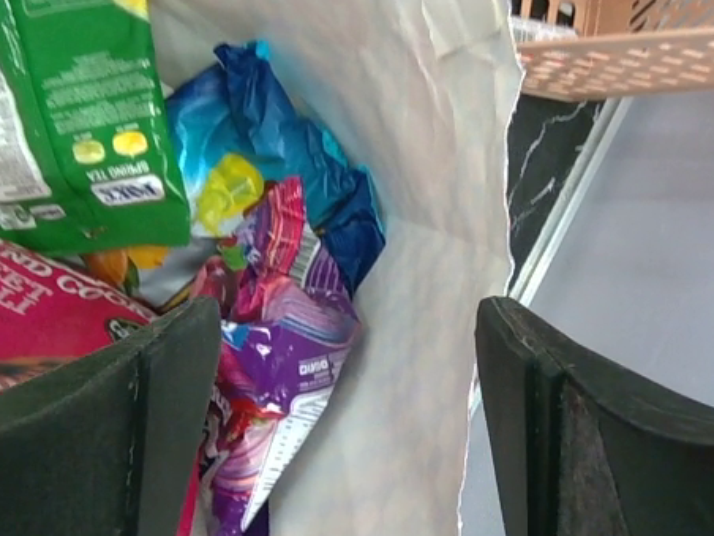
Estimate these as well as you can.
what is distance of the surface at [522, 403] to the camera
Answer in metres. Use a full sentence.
From the viewpoint of this photo, the surface at [522, 403] is 0.109 metres away.
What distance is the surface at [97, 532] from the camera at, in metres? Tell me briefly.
The surface at [97, 532] is at a depth of 0.083 metres.
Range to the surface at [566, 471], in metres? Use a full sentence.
The surface at [566, 471] lies at roughly 0.086 metres from the camera.
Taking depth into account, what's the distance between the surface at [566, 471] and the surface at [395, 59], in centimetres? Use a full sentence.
The actual distance between the surface at [566, 471] and the surface at [395, 59] is close to 18.4 centimetres.
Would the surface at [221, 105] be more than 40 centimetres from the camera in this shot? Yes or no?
no
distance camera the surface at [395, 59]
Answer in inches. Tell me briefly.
The depth of the surface at [395, 59] is 9.2 inches.
